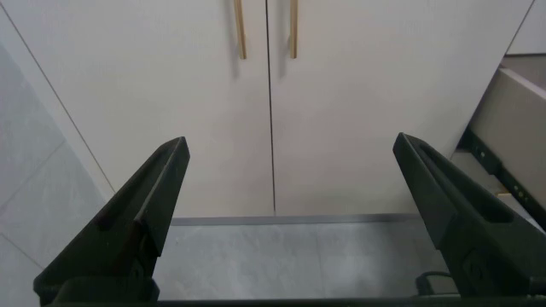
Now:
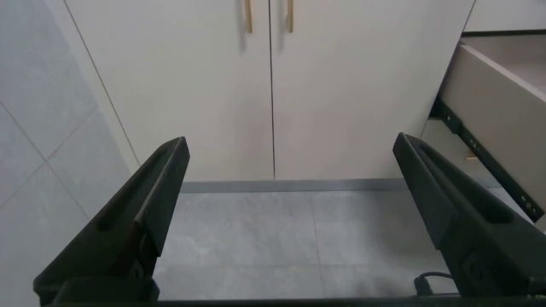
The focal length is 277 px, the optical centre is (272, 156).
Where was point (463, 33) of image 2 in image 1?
[506, 55]
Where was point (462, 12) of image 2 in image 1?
[507, 31]
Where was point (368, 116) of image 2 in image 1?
[385, 149]
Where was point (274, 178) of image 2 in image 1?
[274, 214]
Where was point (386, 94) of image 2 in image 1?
[406, 125]
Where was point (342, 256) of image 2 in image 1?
hidden
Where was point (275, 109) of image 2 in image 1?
[276, 143]
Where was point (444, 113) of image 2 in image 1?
[476, 148]
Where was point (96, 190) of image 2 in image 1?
[64, 241]
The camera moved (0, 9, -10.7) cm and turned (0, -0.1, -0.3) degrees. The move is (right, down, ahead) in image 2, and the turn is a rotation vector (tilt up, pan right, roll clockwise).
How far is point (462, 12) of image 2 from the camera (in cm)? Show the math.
In image 1: (507, 31)
Lens distortion: small
With the camera's turn undone = (507, 31) rotated by (0, 0.1, 0.3) degrees = (508, 32)
Disparity in x = 508 − 462 = 46 px
Pixels from centre = 508 − 272 = 236 px
Depth = (focal length × move right − pixels from centre × move ahead) ÷ disparity = (277 × 0 − 236 × (-10.7)) ÷ 46 = (0 − (-2525.2)) ÷ 46 = 2525.2 ÷ 46 = 54.9 cm
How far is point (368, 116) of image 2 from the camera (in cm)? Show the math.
In image 1: (385, 149)
Lens distortion: small
With the camera's turn undone = (385, 149) rotated by (0, 0.1, 0.3) degrees = (386, 150)
Disparity in y = 150 − 116 = 34 px
Pixels from centre = 150 − 156 = -6 px
Depth = (focal length × move down − pixels from centre × move ahead) ÷ disparity = (277 × 9 − (-6) × (-10.7)) ÷ 34 = (2493 − 64.2) ÷ 34 = 2428.8 ÷ 34 = 71.4 cm
